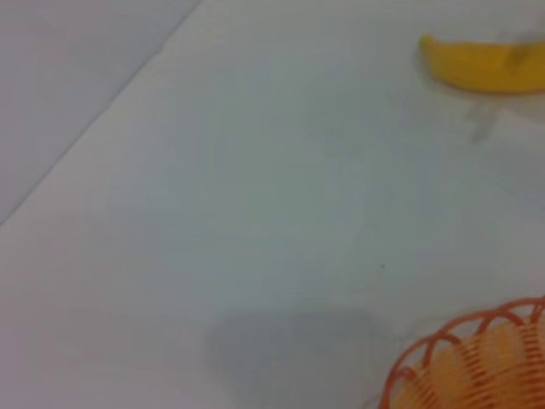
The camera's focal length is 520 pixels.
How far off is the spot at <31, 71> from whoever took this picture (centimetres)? 37.5
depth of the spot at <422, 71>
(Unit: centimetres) 44.6
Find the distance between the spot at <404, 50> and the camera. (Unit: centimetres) 46.8
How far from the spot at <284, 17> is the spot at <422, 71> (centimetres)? 16.2
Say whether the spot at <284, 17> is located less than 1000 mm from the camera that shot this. yep
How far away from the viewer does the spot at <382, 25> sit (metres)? 0.498
